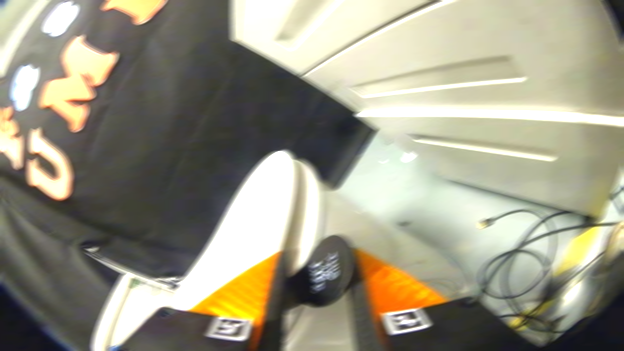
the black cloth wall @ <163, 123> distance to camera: 81 cm
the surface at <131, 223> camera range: 97 cm
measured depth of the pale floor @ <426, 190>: 55 cm
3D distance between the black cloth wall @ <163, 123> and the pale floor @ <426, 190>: 93 cm
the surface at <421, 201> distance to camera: 56 cm
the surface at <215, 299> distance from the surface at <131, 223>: 124 cm
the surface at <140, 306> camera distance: 37 cm
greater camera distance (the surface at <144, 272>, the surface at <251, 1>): the surface at <144, 272>
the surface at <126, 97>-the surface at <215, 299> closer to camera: the surface at <215, 299>
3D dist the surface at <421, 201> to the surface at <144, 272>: 137 cm
